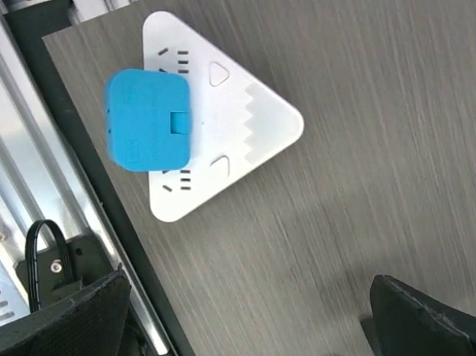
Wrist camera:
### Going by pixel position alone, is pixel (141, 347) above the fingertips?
No.

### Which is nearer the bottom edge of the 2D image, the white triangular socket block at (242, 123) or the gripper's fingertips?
The gripper's fingertips are nearer the bottom of the 2D image than the white triangular socket block at (242, 123).

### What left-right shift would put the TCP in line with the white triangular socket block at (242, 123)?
0.4 inches to the left, approximately.

